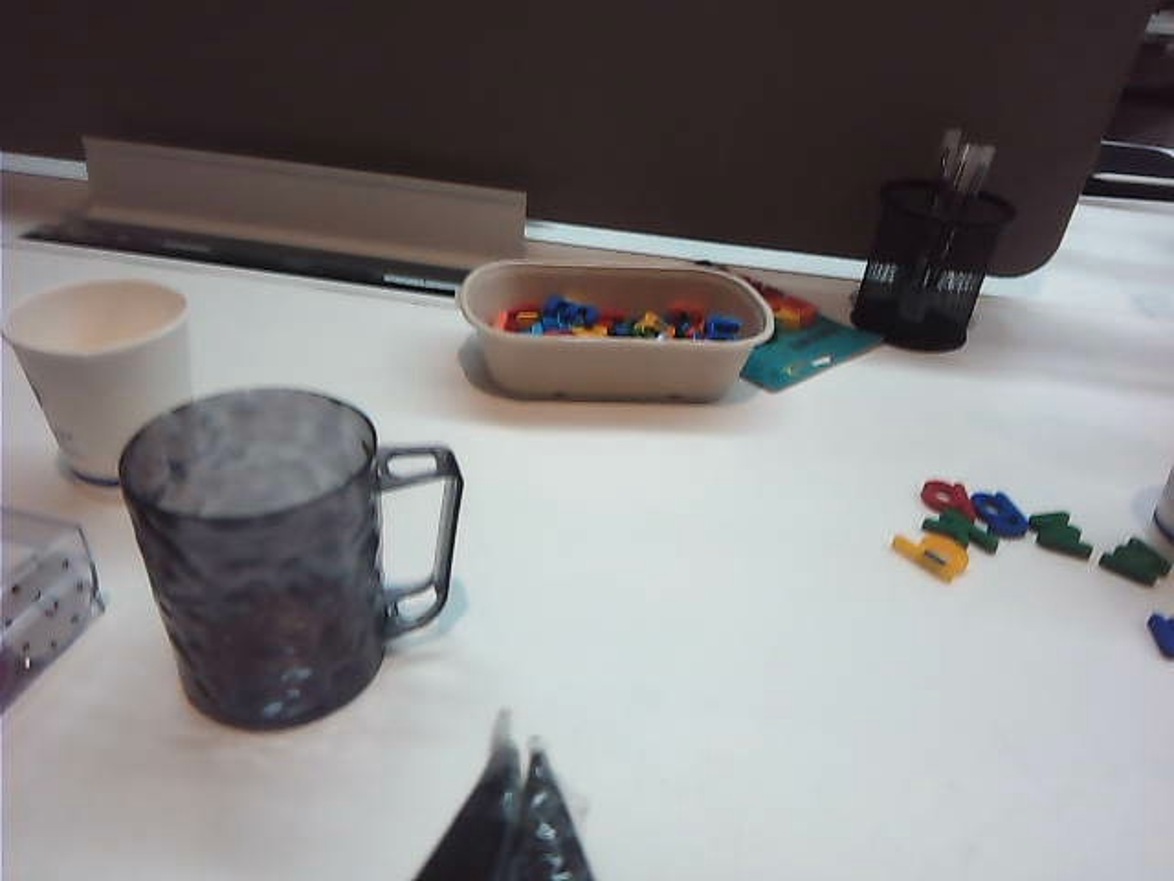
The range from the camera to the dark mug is 313 millimetres.
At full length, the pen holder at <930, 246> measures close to 108 millimetres.
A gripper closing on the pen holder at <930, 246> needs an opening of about 76 millimetres.
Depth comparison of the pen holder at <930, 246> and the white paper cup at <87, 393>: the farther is the pen holder.
